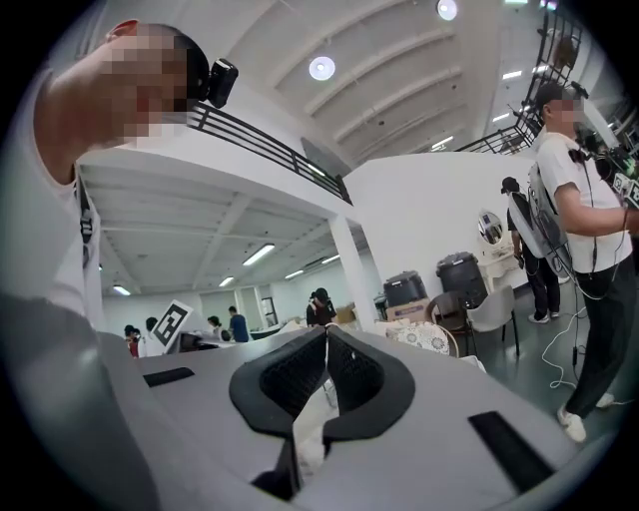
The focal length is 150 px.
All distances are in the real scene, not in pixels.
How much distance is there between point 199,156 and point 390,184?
311.6 cm

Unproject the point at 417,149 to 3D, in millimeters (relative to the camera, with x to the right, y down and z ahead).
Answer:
(4097, -4553, 5214)

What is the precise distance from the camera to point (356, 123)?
410.4cm

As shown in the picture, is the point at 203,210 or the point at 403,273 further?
the point at 403,273

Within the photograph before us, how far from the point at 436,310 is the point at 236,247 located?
360.9 cm

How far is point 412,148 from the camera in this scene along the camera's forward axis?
5.30 meters

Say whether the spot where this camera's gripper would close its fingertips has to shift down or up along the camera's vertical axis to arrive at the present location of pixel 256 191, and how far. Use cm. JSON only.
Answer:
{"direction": "up", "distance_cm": 68.6}

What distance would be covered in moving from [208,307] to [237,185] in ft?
16.70

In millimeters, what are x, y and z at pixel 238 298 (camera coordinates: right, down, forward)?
(-3225, 1722, 5099)

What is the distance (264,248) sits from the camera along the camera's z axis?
265.7 centimetres

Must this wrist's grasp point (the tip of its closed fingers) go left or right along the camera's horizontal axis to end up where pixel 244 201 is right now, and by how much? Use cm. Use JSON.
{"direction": "left", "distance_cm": 92.1}

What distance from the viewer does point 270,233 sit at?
285.9 cm

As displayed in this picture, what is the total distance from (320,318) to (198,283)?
4141 millimetres

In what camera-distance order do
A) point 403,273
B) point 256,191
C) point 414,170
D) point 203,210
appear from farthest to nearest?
point 414,170 > point 403,273 > point 203,210 > point 256,191

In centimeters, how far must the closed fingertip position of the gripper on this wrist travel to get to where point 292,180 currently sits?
194.2

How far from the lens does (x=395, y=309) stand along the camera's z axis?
1.88 m

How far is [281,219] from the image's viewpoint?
2548mm

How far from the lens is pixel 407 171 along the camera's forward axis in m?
2.58

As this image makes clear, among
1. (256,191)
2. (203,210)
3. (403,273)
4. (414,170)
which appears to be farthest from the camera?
(414,170)

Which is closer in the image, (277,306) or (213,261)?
(213,261)

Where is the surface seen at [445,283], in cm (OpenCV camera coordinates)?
(164.8, 41.9, 170.5)

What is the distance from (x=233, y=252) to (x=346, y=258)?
8.044ft

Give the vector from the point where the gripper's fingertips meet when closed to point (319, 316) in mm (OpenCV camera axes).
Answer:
(-66, 861, 1959)

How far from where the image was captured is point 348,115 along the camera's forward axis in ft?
13.01

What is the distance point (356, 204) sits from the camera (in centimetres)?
325.0

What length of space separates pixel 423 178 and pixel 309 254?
3.73m

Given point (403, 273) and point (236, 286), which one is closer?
point (403, 273)
